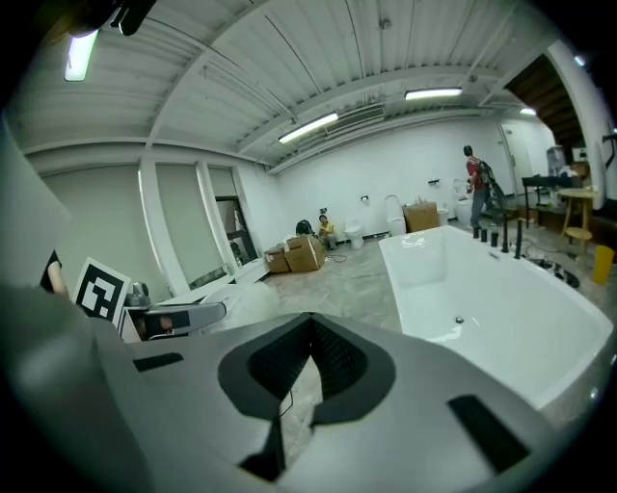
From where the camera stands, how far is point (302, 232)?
2.97 m

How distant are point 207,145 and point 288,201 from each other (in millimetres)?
2483

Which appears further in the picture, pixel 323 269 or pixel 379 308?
pixel 323 269

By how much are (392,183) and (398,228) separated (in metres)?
1.18

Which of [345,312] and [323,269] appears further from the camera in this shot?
[323,269]

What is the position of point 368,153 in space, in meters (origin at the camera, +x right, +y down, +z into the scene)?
(1.356, -2.143, 3.001)

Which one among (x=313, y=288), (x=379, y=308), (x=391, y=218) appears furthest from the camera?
(x=391, y=218)

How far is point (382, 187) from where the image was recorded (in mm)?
3116

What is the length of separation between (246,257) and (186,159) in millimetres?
2213

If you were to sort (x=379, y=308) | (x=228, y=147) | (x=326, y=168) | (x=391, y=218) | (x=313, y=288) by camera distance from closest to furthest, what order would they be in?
(x=379, y=308), (x=313, y=288), (x=228, y=147), (x=391, y=218), (x=326, y=168)

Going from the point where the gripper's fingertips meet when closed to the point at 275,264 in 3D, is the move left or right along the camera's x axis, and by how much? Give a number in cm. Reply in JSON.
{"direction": "left", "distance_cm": 72.6}

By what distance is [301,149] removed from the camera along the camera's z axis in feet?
10.41

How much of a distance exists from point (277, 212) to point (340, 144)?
233.8cm

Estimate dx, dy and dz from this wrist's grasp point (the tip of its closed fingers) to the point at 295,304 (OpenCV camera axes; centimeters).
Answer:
(-18.8, 69.2, 158.3)

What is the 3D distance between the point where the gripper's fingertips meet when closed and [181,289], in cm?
221.2

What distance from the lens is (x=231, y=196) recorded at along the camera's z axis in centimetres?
272.1

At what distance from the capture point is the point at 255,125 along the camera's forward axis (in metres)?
2.07

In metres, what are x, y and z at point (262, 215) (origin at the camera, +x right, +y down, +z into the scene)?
(-1.117, -0.656, 3.206)

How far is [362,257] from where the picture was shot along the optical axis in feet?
8.25

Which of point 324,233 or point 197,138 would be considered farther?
point 324,233

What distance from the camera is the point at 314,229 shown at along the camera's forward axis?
4035 millimetres

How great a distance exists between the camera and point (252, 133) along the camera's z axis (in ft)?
7.26

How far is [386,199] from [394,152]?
1181 millimetres

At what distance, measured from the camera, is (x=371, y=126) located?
8.010ft

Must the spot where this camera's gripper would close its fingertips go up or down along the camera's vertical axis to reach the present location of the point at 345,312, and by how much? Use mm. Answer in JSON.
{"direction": "down", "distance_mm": 610}

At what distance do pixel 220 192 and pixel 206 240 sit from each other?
103.2cm

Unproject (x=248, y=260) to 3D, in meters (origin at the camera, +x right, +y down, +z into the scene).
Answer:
(-1.390, 0.368, 3.040)
